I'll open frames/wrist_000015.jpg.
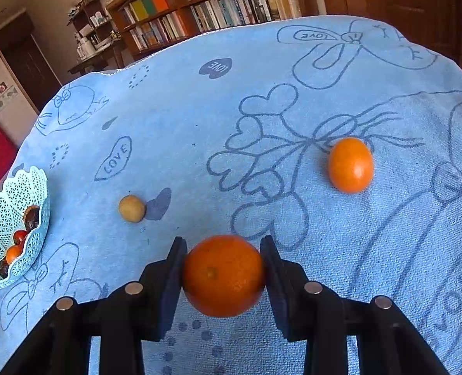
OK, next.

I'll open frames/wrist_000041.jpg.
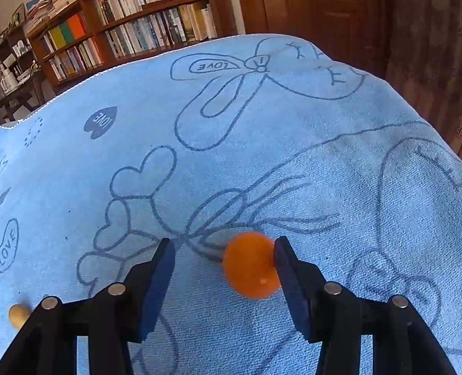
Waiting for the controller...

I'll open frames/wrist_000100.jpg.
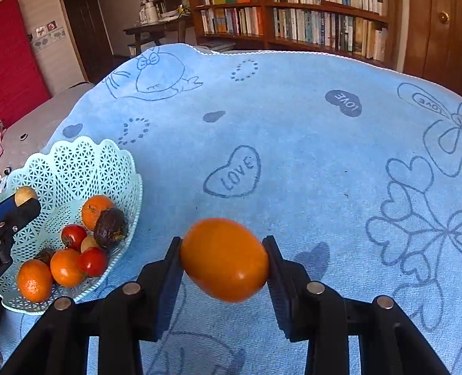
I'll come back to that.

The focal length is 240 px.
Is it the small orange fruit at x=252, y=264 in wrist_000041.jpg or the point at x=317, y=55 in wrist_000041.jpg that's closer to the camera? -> The small orange fruit at x=252, y=264 in wrist_000041.jpg
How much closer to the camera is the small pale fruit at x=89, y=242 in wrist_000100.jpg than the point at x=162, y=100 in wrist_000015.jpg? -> 17.0 centimeters
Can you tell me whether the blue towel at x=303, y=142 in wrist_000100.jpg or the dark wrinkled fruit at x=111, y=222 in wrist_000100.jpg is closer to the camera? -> The dark wrinkled fruit
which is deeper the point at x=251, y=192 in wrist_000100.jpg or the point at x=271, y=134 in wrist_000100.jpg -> The point at x=271, y=134 in wrist_000100.jpg
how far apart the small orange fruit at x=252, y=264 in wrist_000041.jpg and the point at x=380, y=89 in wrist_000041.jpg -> About 24.2 centimeters
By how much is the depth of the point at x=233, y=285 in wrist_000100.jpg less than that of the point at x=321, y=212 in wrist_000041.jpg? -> 7.3 centimeters
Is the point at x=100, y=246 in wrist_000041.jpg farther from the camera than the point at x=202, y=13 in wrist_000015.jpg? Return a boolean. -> False
